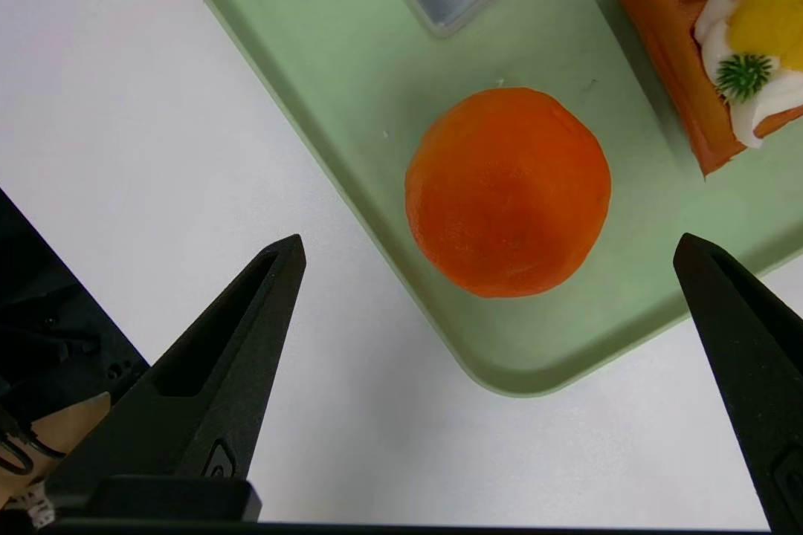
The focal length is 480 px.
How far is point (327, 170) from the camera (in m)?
0.20
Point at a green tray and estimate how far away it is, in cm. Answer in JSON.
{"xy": [361, 75], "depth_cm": 20.6}
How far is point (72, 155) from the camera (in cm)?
22.2
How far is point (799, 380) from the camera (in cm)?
7.4
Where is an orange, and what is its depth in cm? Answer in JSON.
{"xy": [506, 173], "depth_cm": 14.2}
